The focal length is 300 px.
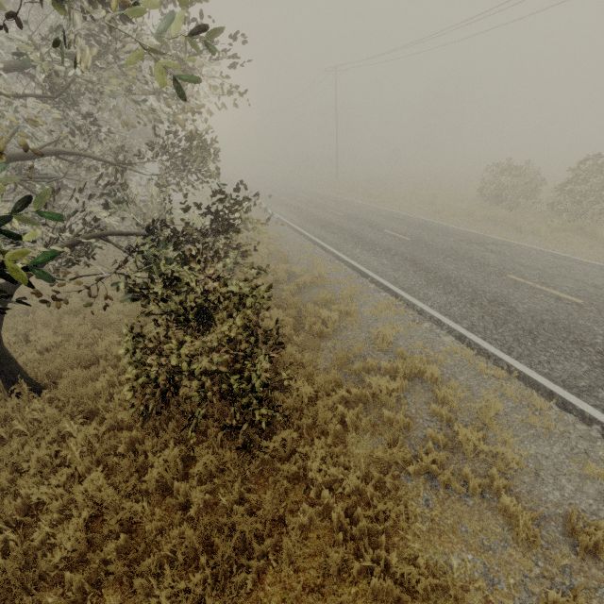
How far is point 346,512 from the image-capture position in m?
4.48

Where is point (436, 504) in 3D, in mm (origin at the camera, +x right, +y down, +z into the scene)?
(1955, 2943, 4391)

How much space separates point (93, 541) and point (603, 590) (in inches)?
258

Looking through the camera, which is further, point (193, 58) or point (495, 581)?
point (495, 581)

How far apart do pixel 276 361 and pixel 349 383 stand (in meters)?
2.10

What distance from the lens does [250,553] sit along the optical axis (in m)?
4.09

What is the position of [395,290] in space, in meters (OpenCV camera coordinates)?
(3.17, -0.40, 10.20)

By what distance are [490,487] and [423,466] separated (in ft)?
3.14

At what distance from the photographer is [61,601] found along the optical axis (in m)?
3.67

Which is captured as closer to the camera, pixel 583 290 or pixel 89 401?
pixel 89 401

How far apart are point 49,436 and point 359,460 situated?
567cm

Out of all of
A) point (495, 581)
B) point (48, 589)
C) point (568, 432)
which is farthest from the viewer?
point (568, 432)

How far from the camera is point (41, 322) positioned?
9.99 m

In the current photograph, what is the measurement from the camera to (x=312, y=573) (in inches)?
139

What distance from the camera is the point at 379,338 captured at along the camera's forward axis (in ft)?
24.1

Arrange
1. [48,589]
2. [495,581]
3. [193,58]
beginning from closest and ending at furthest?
[193,58]
[495,581]
[48,589]

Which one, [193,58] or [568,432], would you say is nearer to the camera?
[193,58]

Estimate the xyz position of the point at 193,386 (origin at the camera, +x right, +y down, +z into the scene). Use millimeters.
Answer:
(-1832, 1432, 5121)

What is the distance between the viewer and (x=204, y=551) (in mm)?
4234

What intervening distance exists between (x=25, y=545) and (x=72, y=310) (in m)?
8.18
